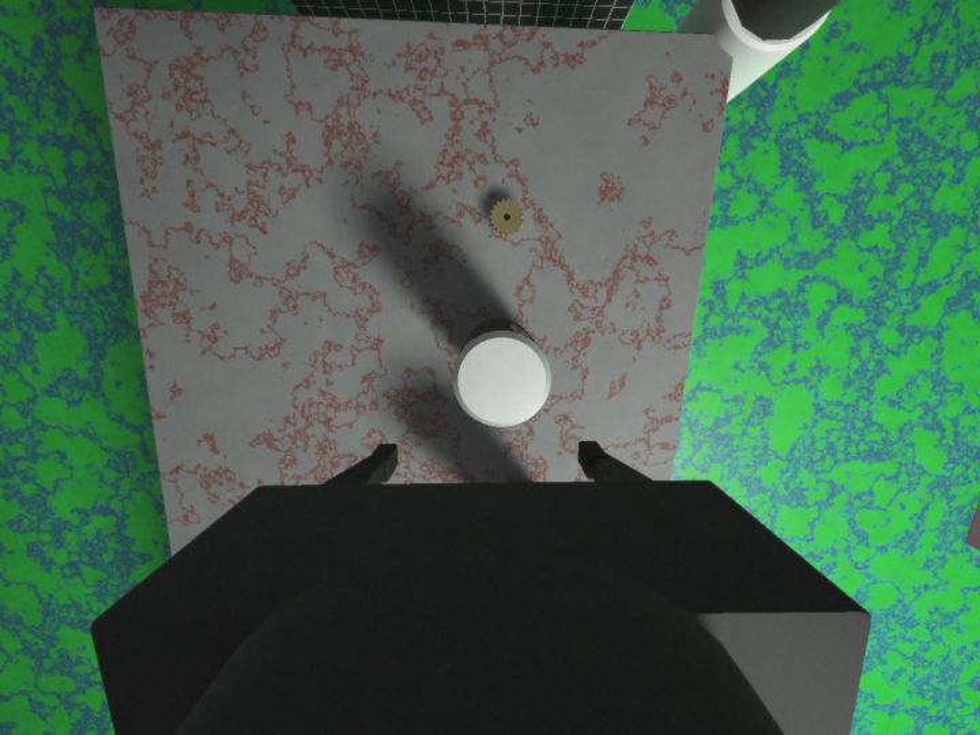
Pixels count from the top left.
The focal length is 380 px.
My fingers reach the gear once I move 0.015 metres to the right, 0.134 metres up and 0.209 metres forward.
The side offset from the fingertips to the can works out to 0.008 metres to the right.
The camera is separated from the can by 0.250 metres.
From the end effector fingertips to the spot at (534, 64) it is 0.337 metres.
